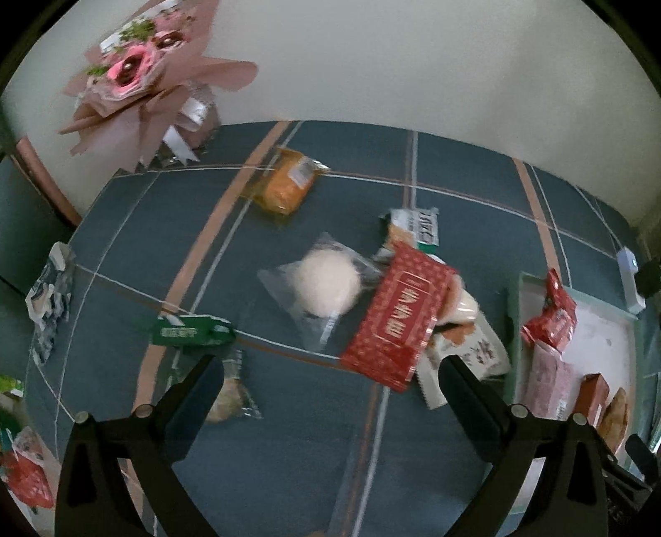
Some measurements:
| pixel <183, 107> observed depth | 26 cm. |
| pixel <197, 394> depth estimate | 7 cm. |
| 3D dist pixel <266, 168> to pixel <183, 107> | 16 cm. |
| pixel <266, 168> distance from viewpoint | 34 cm. |
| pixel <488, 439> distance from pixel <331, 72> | 47 cm. |
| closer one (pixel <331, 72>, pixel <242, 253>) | Pixel <242, 253>. |
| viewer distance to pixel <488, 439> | 6 cm. |
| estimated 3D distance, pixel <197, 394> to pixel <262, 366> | 14 cm. |
